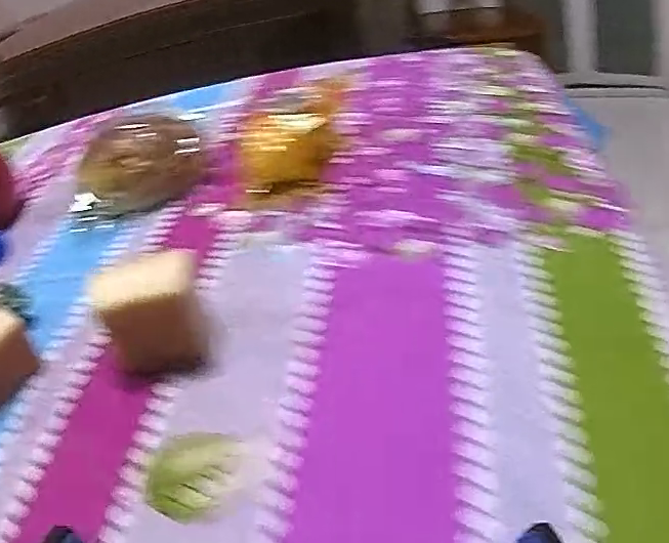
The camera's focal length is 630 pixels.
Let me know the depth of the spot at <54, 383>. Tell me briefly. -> I'd say 10.1 in.
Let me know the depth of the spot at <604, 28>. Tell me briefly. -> I'd say 86.6 in.
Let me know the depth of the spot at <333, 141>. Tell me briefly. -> I'd say 16.1 in.
